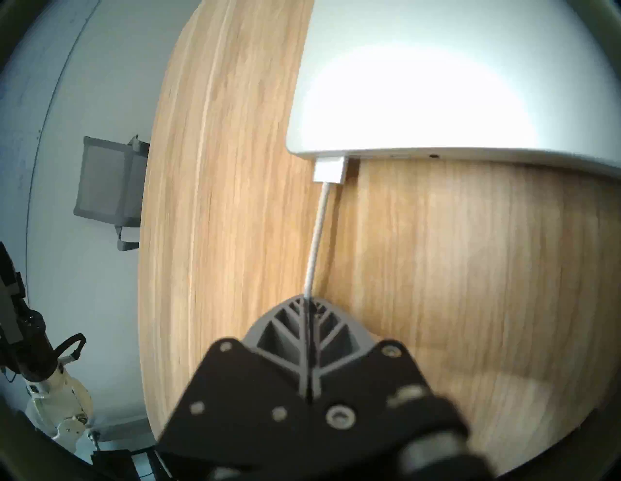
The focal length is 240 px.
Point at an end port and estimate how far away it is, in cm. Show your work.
Pixel: (330, 157)
Endpoints: (330, 157), (330, 183)
Size in pixels = 183 - 157 = 26 px
True size ≈ 1.2 cm
Distance = focal length · true size / size in pixels = 240 · 1.2 / 26 = 11.1 cm
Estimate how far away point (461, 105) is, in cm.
6.6
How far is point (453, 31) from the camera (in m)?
0.07
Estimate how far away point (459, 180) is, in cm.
8.0
